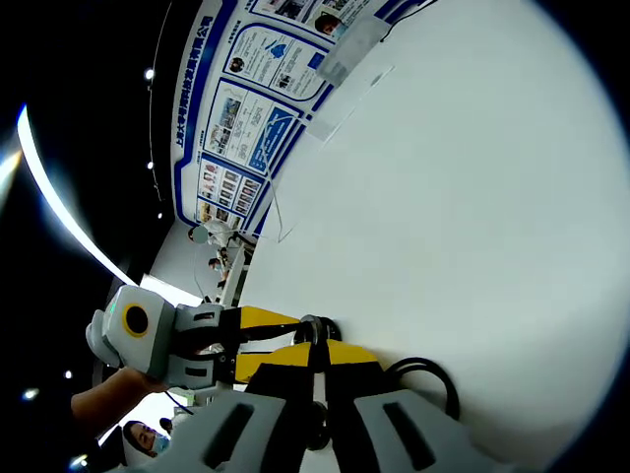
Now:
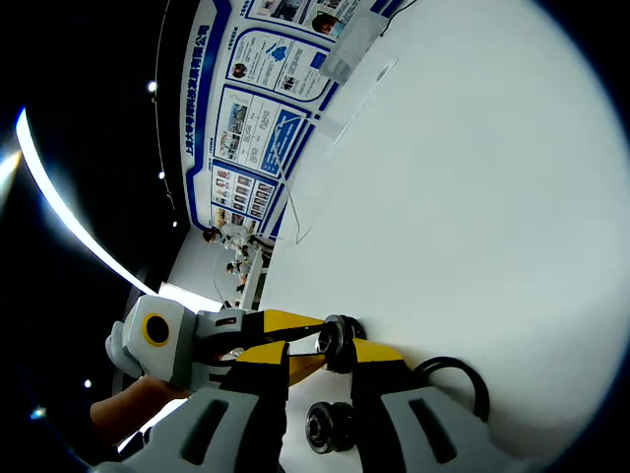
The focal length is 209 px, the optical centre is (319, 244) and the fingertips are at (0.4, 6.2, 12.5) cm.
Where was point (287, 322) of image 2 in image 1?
[264, 320]
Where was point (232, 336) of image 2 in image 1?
[210, 331]
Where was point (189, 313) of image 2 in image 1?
[169, 306]
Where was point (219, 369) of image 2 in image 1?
[195, 363]
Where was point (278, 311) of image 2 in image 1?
[255, 308]
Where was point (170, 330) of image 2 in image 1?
[149, 322]
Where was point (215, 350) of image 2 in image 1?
[193, 344]
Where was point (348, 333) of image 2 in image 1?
[323, 333]
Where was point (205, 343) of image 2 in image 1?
[183, 336]
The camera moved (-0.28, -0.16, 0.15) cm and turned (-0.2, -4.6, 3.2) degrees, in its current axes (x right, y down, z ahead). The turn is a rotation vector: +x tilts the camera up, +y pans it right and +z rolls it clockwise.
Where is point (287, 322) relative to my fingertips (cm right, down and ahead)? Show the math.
In image 1: (264, 320)
Lens distortion: small
Without the rotation = (264, 320) rotated by (0.2, 4.6, -3.2) degrees = (286, 320)
Disparity in y = 320 − 322 = -2 px, too small to triangulate
Depth by eye ≈ 14.9 cm
Right of the camera ≈ -2.4 cm
Down from the camera ≈ 5.9 cm
From the fingertips = (right, down, depth) − fingertips = (-2.4, 5.9, 14.9) − (0.4, 6.2, 12.5) = (-2.8, -0.3, 2.4) cm
If I closed now, would that point be between the fingertips? no
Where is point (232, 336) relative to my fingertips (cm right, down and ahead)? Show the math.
In image 1: (210, 331)
Lens distortion: too large to triangulate
Depth by eye ≈ 15.7 cm
Right of the camera ≈ -7.5 cm
Down from the camera ≈ 8.0 cm
From the fingertips = (right, down, depth) − fingertips = (-7.5, 8.0, 15.7) − (0.4, 6.2, 12.5) = (-7.9, 1.8, 3.2) cm
If I closed now, would that point be between the fingertips? no
